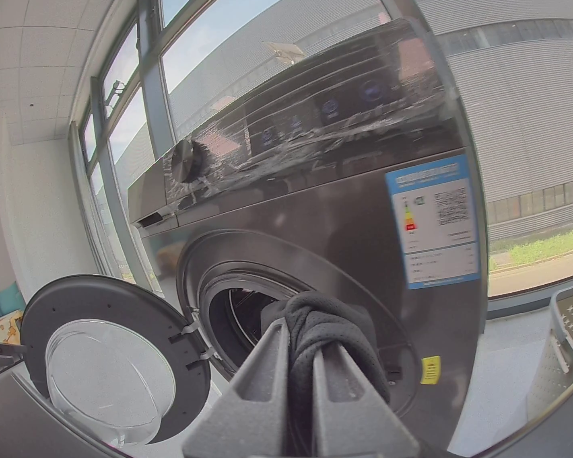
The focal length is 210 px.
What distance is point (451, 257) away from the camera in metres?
0.150

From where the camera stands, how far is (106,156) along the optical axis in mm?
1998

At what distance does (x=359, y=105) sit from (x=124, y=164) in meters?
2.507

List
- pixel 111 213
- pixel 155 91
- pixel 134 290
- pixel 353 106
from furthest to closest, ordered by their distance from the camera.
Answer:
pixel 111 213 → pixel 155 91 → pixel 134 290 → pixel 353 106

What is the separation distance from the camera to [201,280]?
0.355 metres

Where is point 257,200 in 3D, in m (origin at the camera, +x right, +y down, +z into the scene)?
(-0.032, -0.031, 0.227)

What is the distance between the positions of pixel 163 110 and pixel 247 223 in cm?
149.6

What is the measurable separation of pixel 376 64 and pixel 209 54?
1310 mm

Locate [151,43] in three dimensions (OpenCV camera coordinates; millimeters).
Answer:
(-1078, -1416, 1078)

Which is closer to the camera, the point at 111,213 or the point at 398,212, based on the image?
the point at 398,212

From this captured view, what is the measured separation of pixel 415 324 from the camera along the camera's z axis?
184 millimetres

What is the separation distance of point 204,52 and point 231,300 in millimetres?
1365

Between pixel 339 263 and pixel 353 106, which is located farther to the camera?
pixel 339 263

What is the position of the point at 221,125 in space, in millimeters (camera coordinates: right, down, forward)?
(-78, -121, 224)

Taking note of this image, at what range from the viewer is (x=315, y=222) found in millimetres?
203

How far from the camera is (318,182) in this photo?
18.7 cm

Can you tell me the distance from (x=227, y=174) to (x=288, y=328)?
0.187 m

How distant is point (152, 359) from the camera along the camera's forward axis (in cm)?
35.5

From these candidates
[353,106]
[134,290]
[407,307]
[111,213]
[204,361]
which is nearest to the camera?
[353,106]

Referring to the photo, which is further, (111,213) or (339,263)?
(111,213)

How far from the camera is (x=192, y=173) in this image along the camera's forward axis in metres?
0.249

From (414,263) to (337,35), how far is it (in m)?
0.929

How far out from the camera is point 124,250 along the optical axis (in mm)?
2175
